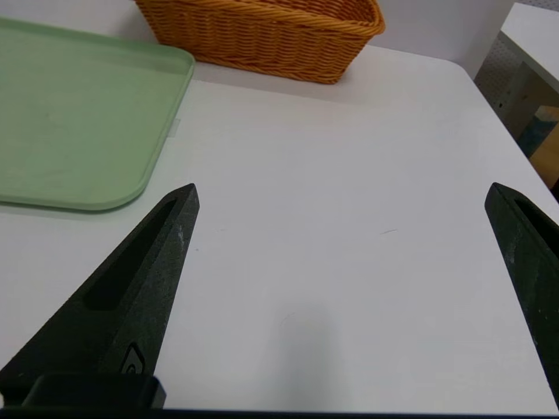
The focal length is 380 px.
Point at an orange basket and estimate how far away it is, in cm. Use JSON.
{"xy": [265, 35], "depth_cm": 41.8}
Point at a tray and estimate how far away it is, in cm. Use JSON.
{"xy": [38, 110], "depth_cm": 33.6}
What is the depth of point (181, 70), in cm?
43.1
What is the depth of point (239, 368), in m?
0.216
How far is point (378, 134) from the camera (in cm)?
41.9
